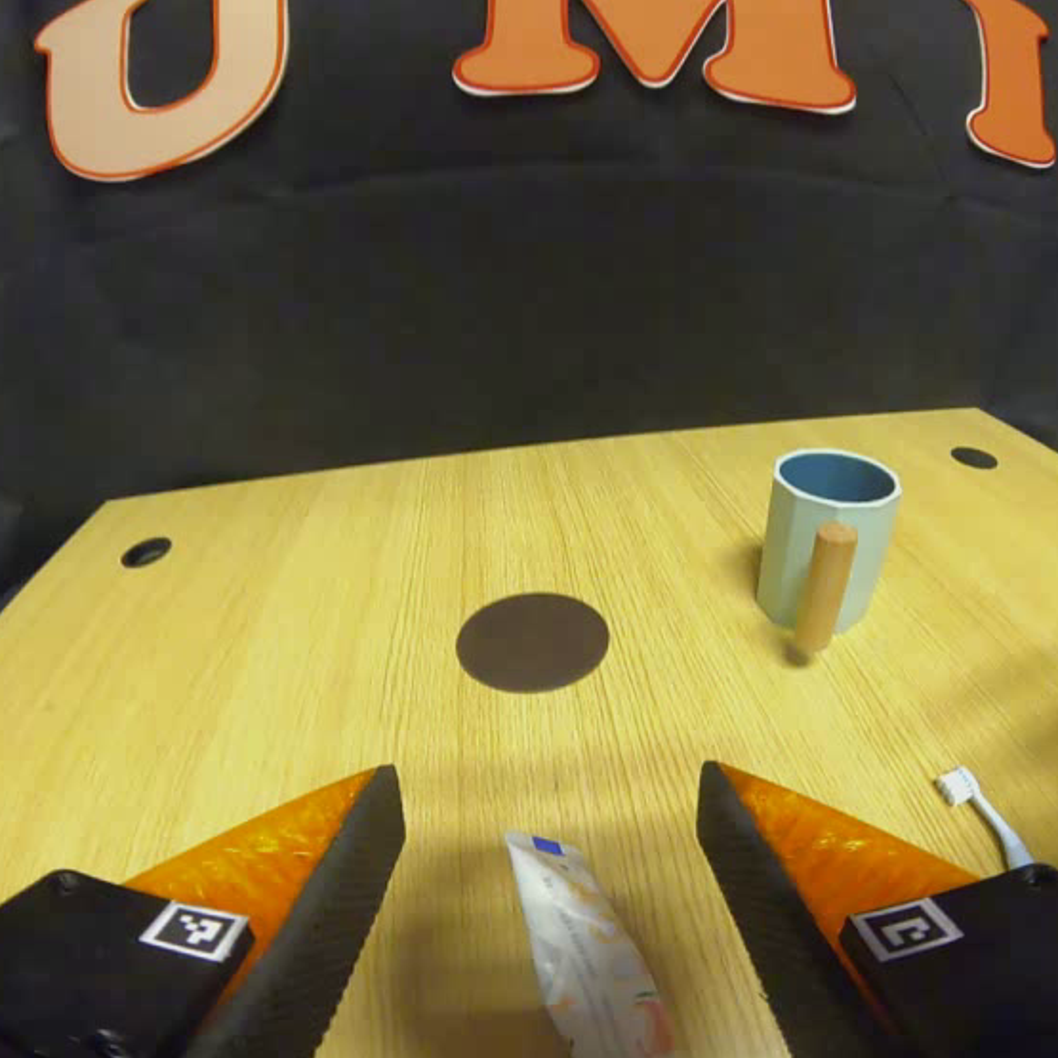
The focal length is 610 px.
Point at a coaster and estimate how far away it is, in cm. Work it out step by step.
Pixel: (532, 643)
Endpoints: (454, 643), (609, 643)
Apparent size = 609 - 454 = 155 px
Real size ~ 8.2 cm
Distance from the camera = focal length * real size / apparent size = 610 * 8.2 / 155 = 32.3 cm
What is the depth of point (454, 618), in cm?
33.9
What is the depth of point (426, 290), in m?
0.454
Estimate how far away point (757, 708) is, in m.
0.262
